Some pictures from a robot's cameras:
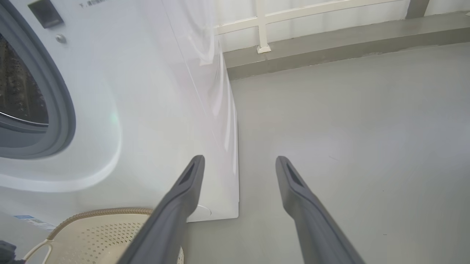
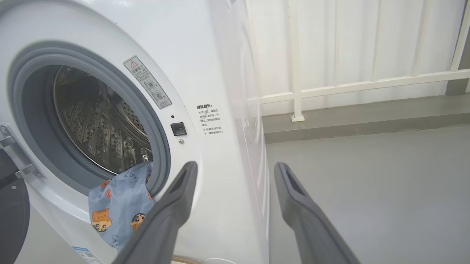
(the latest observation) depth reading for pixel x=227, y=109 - 10.6 inches.
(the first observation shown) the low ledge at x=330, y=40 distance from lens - 36.8 inches.
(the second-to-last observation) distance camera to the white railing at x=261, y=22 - 36.4 inches.
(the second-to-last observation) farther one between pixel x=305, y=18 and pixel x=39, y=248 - Pixel x=305, y=18.
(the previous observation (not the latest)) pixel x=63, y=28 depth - 6.3 inches.
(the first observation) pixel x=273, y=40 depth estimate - 41.6 inches.
